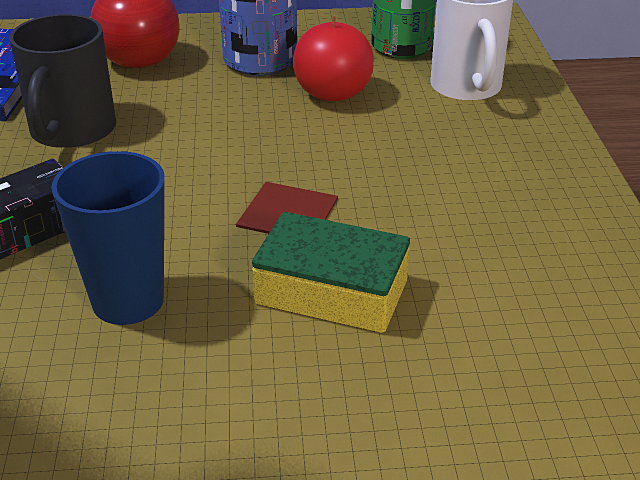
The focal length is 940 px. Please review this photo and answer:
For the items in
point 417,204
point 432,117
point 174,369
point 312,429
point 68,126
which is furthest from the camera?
point 432,117

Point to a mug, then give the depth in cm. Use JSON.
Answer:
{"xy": [470, 47], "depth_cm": 82.1}

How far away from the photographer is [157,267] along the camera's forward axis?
59.9 cm

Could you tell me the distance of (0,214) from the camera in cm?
64.9

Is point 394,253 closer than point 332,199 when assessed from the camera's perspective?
Yes

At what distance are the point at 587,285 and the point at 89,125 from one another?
0.420 metres

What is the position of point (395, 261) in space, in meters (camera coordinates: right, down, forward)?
(0.049, 0.014, 0.605)

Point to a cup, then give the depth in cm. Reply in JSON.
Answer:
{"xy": [116, 236], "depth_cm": 56.0}

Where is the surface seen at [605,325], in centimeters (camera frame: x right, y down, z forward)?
(18.6, 5.6, 61.3)

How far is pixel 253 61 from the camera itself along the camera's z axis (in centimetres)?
87.4

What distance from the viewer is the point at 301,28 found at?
0.973 meters

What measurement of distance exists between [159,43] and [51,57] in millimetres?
149

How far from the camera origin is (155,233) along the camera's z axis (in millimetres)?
580

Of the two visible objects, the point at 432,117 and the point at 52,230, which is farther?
the point at 432,117

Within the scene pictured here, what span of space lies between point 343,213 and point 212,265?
4.44 inches

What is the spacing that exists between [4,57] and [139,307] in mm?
397

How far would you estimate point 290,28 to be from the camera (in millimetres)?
871

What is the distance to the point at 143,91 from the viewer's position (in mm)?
865

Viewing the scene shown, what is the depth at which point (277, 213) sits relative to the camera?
70.7 centimetres
